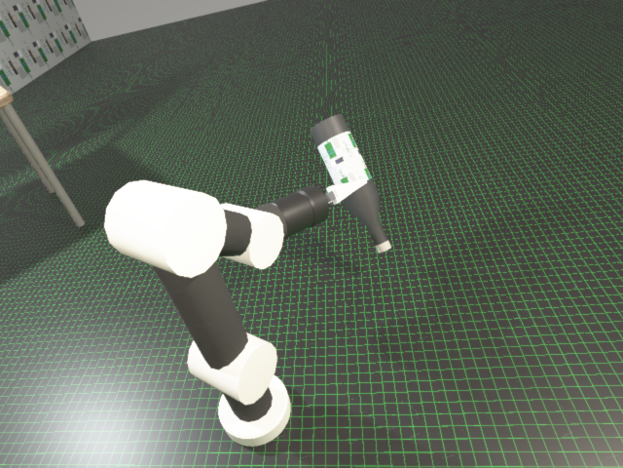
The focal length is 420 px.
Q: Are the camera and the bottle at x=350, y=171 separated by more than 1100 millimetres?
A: nope
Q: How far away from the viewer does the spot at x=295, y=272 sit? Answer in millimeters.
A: I'd say 1040 millimetres.
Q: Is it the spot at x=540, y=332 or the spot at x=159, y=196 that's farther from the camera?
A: It's the spot at x=540, y=332.
